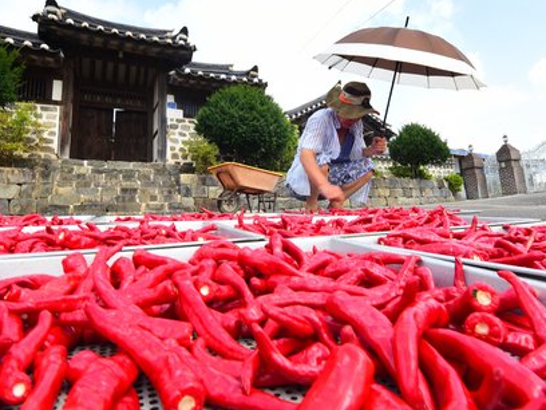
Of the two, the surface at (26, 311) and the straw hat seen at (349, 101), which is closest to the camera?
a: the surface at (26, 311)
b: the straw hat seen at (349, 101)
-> a
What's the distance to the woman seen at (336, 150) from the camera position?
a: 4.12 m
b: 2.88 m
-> b
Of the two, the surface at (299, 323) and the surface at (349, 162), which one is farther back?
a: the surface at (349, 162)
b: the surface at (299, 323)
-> a
